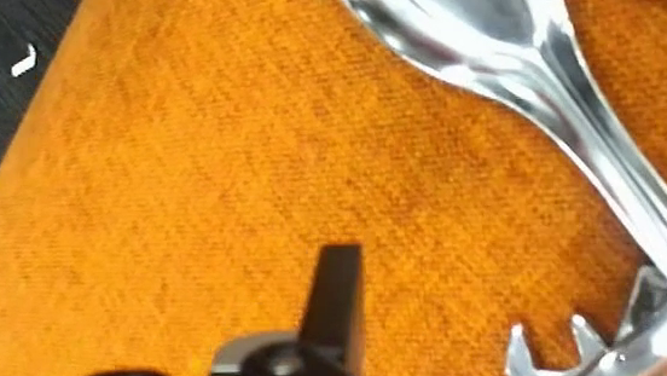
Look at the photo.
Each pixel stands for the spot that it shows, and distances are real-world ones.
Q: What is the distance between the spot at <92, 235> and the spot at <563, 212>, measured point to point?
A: about 16.9 centimeters
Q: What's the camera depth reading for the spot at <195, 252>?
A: about 28.1 centimeters
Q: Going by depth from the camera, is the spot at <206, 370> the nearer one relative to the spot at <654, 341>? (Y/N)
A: N
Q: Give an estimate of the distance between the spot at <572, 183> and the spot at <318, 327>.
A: about 10.1 centimeters
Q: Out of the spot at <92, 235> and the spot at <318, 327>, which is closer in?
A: the spot at <318, 327>
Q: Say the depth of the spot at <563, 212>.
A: about 20.9 centimeters
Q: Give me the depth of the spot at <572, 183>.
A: about 20.7 centimeters
